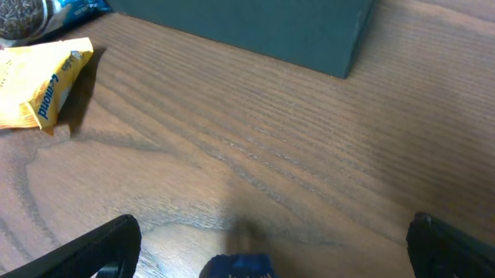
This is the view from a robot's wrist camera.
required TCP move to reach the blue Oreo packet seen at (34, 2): 7 inches left, 3 inches up and 6 inches forward
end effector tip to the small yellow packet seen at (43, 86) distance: 7 inches
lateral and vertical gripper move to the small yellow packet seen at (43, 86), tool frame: 5 inches left and 1 inch up
